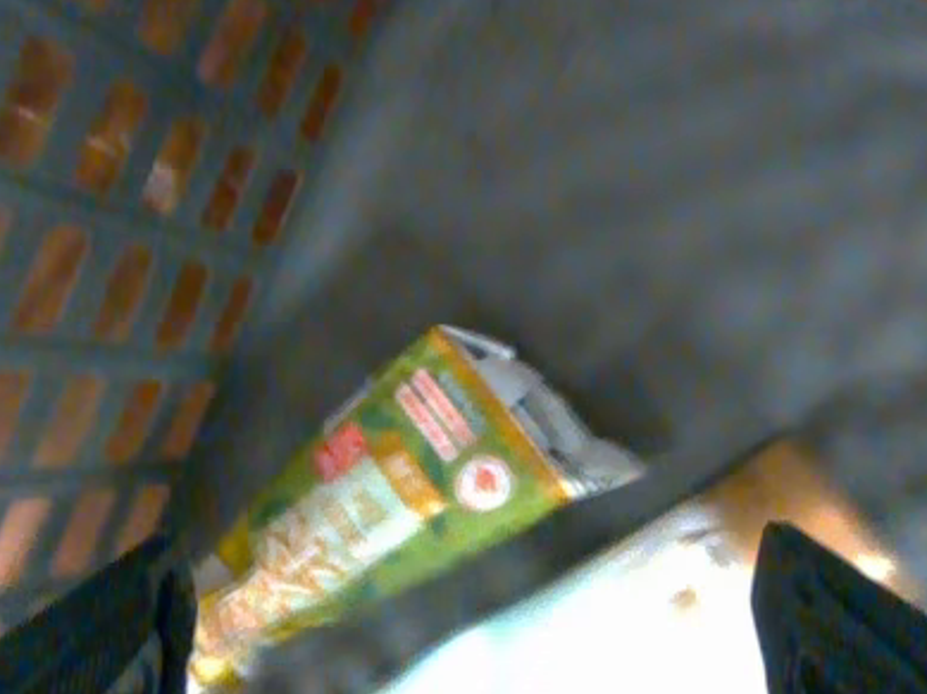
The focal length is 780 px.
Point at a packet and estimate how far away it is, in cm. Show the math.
Pixel: (453, 451)
Opposite edges: (335, 415), (421, 580)
Apparent size = √((421 - 335)² + (580 - 415)²) = 186 px
True size ≈ 5.0 cm
Distance = focal length · true size / apparent size = 780 · 5.0 / 186 = 21.0 cm
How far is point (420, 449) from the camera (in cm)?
20.0
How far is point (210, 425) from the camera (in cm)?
25.3
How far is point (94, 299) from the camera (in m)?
0.192
